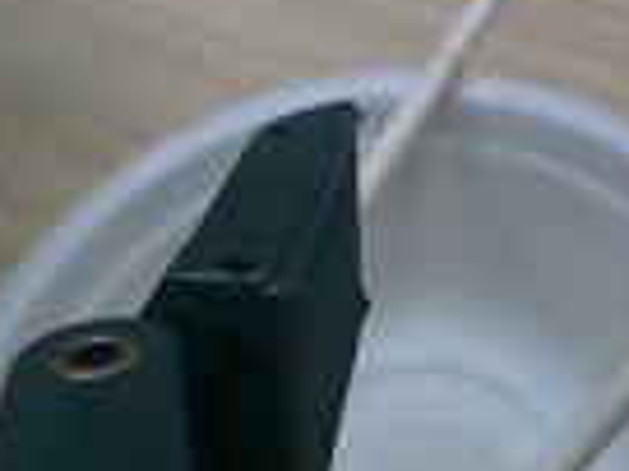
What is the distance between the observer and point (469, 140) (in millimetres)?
175

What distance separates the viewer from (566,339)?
19.0 cm

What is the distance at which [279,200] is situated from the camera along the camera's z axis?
0.279 ft

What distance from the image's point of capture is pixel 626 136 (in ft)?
0.535

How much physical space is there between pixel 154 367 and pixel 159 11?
20.6 cm

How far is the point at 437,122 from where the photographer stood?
17.6 cm

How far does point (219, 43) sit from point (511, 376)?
4.43 inches

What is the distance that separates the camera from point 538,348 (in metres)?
0.194

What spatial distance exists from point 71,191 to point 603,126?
0.415 feet

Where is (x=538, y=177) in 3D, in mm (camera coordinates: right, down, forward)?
(39, -10, 173)

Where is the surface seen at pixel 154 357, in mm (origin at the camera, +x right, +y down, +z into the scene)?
(-10, 8, 70)

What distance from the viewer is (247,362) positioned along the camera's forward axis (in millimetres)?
75

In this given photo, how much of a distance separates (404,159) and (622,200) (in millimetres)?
39

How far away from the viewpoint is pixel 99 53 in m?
0.258

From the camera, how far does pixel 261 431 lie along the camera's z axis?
3.02 inches

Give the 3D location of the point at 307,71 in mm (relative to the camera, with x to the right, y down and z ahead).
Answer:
(-1, -40, 244)
